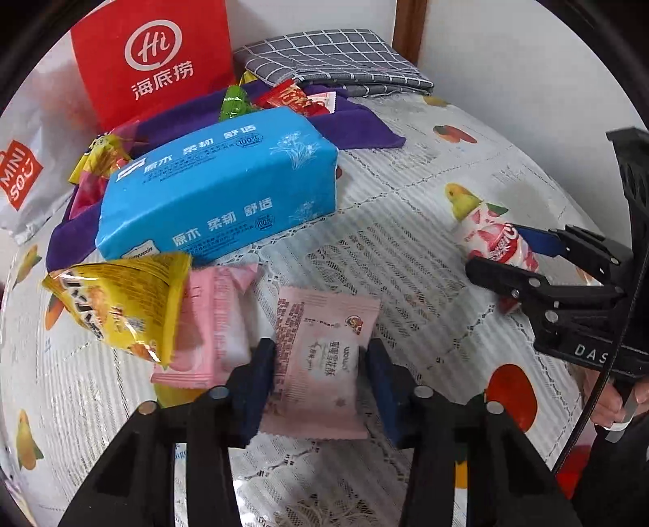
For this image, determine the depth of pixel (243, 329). Measured from the camera, pixel (243, 329) is 11.8 centimeters away.
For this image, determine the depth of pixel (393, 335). Measured from the camera, pixel (393, 335) is 12.8 centimeters away.
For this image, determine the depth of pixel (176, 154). Measured from the camera, pixel (176, 154) is 12.4 centimeters away.
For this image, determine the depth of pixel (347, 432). Measured from the camera, pixel (347, 432) is 9.2 centimeters away.
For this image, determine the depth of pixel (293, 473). Measured from the camera, pixel (293, 473) is 9.2 centimeters away.
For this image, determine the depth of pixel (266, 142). Measured from the camera, pixel (266, 142) is 12.7 centimeters away.
